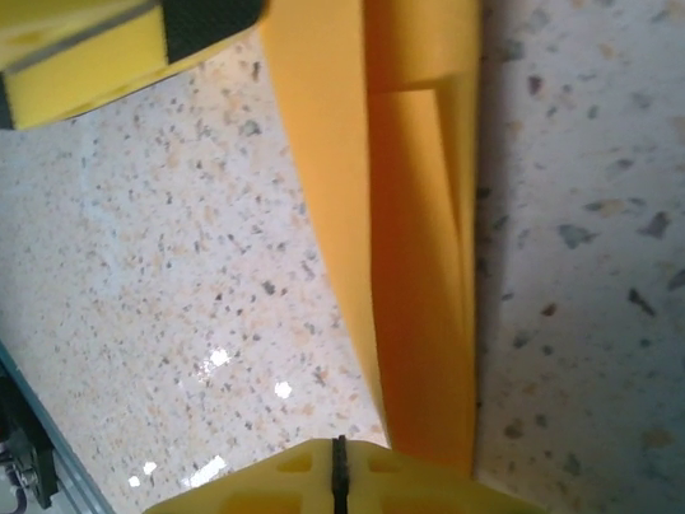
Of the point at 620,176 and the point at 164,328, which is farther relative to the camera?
the point at 164,328

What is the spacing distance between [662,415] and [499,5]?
6.0cm

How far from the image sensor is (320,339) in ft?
0.36

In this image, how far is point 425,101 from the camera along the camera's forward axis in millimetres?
75

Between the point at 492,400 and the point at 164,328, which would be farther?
the point at 164,328

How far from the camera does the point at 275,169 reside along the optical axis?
0.11 metres

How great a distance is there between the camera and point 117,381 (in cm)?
20.5

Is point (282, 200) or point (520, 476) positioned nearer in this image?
point (520, 476)

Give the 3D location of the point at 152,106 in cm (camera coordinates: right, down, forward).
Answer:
(-5.3, -4.2, 13.8)

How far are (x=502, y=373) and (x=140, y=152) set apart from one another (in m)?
0.12

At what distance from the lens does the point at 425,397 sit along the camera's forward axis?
8.8 cm

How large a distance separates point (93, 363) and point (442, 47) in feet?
0.70

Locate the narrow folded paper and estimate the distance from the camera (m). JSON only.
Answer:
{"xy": [414, 224], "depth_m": 0.082}

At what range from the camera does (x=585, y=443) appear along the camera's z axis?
7.4 centimetres

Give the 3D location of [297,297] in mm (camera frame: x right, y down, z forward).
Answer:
(-10, 9, 113)

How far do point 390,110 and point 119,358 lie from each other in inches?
6.57

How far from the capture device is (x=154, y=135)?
140mm

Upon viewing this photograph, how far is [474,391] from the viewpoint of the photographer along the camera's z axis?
8.4 centimetres
